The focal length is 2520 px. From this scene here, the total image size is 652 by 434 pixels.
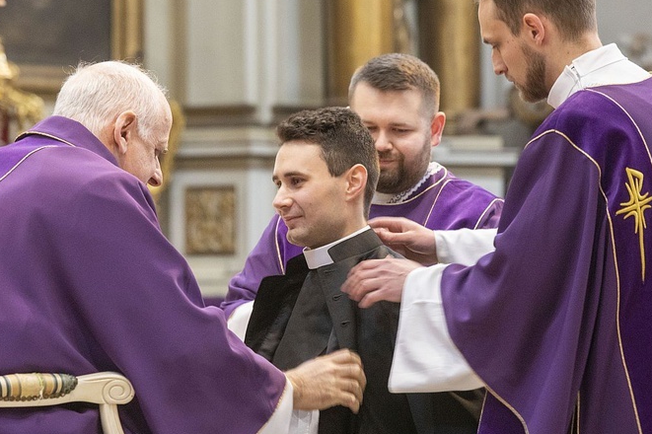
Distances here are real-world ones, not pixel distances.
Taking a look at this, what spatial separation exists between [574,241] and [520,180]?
10.0 inches

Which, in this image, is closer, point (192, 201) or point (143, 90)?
point (143, 90)

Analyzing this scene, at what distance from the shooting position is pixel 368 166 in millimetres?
6700

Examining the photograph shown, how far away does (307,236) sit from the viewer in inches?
257

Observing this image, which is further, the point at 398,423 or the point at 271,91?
the point at 271,91

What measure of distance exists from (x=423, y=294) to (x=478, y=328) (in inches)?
10.5

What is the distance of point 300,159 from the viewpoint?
6578mm

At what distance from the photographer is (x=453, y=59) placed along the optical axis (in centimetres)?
1640

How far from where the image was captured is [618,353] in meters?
5.52

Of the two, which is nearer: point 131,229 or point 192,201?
point 131,229

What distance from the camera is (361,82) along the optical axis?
7.68m

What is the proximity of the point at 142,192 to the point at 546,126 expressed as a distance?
95 centimetres

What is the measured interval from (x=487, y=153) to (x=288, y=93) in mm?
1395

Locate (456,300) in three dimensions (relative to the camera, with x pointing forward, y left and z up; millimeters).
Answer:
(5766, -298, -191)

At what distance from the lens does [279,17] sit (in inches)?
634

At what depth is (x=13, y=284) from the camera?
18.2 feet

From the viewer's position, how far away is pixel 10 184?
578 cm

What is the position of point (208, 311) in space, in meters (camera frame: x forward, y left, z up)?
(5.73, 0.27, -0.21)

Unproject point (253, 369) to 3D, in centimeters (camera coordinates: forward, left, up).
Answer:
(580, 17, -35)

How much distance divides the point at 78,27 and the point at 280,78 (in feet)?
4.84

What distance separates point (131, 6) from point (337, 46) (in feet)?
4.59
